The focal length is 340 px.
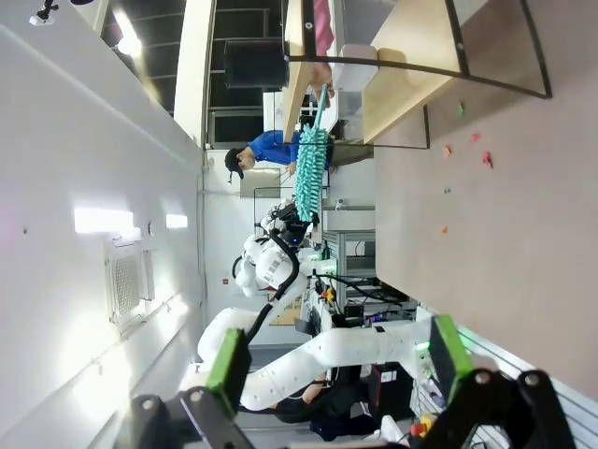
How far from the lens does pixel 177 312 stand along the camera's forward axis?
490.5 centimetres

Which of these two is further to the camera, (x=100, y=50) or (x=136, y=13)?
(x=136, y=13)

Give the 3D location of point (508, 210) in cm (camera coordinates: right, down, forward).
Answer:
(33.9, -3.6, 45.7)

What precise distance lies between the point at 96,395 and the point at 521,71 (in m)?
3.184

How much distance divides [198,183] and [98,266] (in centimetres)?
406.7

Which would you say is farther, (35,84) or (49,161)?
(49,161)

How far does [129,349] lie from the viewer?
311.0 cm

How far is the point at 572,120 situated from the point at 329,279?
7.367 ft

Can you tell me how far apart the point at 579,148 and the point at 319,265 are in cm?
246.2

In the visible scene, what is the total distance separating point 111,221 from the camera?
2.826 m

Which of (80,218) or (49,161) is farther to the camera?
(80,218)

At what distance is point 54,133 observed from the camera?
5.996 feet

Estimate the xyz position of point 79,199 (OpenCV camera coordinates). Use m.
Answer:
(-1.630, -0.264, 2.260)

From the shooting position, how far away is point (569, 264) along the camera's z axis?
1.079 feet

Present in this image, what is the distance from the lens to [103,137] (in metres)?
2.553

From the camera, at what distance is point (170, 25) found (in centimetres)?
593.3

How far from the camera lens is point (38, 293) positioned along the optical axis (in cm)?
171.9
